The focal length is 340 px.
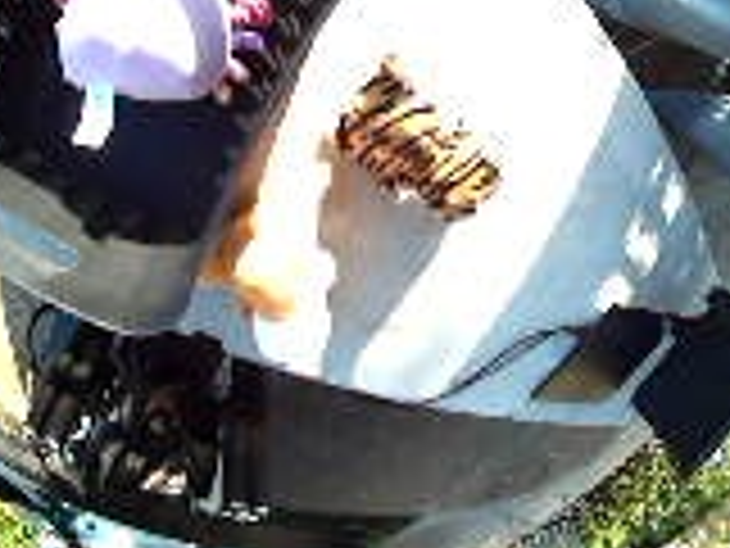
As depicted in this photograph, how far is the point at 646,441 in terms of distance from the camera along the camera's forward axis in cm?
299.6

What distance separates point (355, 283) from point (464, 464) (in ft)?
6.020

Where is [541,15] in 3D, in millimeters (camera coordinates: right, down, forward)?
(187, -267, 264)

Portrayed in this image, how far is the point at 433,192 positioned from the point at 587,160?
257 millimetres

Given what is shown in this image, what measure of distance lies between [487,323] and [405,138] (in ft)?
1.079

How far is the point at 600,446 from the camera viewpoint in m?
2.394

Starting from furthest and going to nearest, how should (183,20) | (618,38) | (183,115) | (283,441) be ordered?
(283,441) → (618,38) → (183,115) → (183,20)

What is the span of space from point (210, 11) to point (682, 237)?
2.726ft

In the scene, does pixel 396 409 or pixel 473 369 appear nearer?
pixel 473 369

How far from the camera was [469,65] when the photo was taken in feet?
0.929

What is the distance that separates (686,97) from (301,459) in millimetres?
1827

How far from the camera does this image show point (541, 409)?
2.270 ft

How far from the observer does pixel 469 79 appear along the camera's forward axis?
29.1cm

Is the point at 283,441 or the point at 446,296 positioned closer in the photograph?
the point at 446,296

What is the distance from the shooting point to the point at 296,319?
31.0 centimetres

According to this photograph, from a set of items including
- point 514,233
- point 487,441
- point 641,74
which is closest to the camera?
point 514,233

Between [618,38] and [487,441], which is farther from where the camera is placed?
[487,441]

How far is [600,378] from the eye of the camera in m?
0.661

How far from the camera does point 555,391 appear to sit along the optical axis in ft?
2.055

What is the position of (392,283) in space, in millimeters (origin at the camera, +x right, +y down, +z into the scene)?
(31, 12, 405)

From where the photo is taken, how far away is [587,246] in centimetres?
44.8

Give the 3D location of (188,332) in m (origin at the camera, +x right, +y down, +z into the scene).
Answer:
(-0.213, 0.077, 0.398)

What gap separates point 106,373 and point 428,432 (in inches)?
52.14
